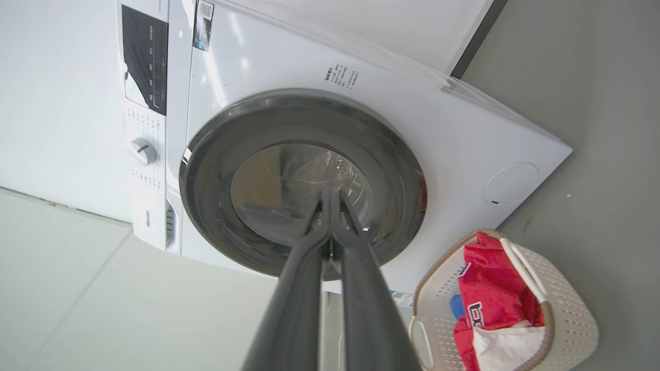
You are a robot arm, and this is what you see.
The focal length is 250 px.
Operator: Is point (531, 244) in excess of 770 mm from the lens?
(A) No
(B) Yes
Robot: A
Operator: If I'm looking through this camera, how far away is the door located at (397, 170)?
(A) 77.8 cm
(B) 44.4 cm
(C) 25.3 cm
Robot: B
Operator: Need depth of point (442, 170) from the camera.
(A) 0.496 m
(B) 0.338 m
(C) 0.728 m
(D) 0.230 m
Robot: A
